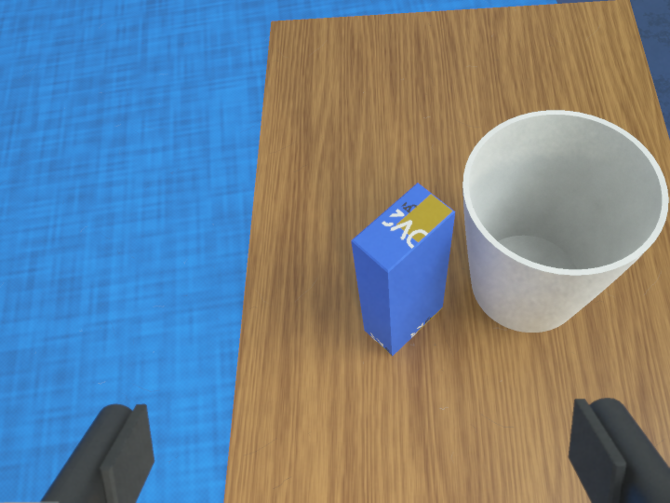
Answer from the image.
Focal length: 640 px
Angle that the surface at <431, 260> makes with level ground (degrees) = 90 degrees
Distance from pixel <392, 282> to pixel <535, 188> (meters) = 0.14 m
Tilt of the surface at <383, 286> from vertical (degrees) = 0 degrees
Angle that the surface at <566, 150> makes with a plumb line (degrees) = 7 degrees
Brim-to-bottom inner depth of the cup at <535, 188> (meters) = 0.11 m
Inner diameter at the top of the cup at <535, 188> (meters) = 0.09 m
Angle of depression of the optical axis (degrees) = 61 degrees
